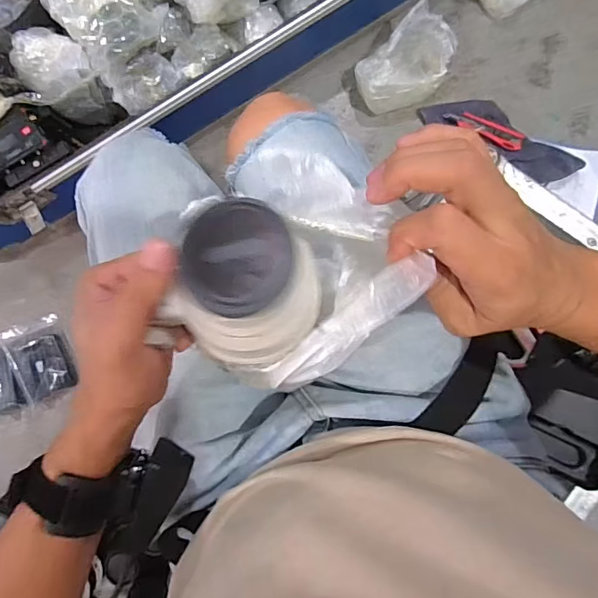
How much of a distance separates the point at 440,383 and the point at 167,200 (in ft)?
0.914

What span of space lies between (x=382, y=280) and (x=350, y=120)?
2.513 feet

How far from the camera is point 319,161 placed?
257 mm

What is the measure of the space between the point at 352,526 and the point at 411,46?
2.941 feet

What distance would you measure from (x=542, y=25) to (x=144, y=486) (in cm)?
111.6

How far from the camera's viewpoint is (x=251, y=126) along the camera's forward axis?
0.424m

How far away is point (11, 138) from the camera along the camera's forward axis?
655mm

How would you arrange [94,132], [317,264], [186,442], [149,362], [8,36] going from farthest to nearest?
[94,132], [8,36], [186,442], [317,264], [149,362]

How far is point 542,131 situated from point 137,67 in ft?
2.632

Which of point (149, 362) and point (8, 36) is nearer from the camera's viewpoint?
point (149, 362)

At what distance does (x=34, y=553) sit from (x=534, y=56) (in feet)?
3.742

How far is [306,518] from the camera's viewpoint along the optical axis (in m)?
0.313

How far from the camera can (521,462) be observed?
419 millimetres

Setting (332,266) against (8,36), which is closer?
(332,266)

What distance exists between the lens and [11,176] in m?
0.681

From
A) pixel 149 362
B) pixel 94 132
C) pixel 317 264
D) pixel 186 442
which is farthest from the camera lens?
pixel 94 132

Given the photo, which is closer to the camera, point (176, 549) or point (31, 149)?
point (176, 549)

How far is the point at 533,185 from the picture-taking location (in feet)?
1.901

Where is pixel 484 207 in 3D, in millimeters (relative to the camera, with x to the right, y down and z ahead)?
(90, -46, 234)

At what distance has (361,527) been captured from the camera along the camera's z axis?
0.288 m

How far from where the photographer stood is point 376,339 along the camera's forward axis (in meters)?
0.399

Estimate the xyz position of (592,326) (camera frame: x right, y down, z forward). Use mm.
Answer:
(167, 14, 288)

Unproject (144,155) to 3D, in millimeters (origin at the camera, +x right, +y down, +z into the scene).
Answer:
(-138, -129, 394)
